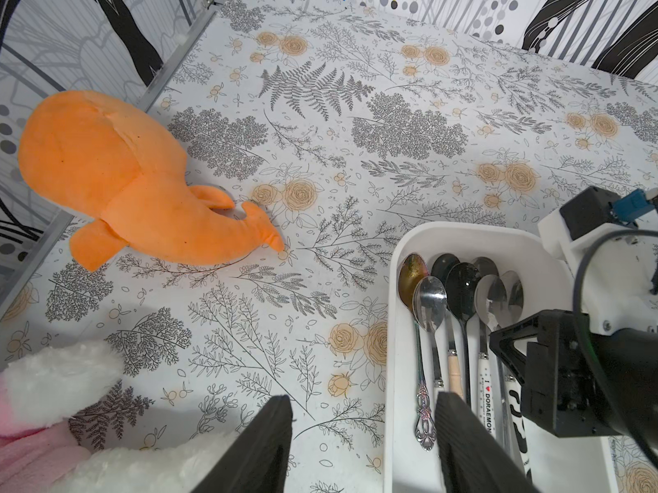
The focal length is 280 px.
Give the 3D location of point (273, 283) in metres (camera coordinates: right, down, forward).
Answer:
(-0.055, 0.037, 0.298)

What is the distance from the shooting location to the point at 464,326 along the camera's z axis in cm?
26.8

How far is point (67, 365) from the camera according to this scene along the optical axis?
213 mm

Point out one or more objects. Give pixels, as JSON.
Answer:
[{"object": "white storage box", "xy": [464, 233]}]

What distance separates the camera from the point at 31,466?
196 mm

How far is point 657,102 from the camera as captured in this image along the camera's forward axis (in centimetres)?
36.9

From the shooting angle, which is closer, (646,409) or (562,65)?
(646,409)

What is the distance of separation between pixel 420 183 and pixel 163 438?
35.1 centimetres

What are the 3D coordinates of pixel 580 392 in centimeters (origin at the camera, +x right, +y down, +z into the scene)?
(14.7, 8.0, 14.6)

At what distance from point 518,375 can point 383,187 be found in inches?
8.80

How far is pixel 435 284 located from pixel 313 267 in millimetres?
128

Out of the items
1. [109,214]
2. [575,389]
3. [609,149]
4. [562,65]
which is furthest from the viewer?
[562,65]

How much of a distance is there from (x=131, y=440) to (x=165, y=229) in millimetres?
172

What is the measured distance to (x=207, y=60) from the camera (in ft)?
1.354

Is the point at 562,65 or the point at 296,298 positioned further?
the point at 562,65

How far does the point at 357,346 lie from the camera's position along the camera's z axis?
0.274 metres

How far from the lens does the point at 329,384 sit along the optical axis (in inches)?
10.35

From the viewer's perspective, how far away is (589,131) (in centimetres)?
35.4
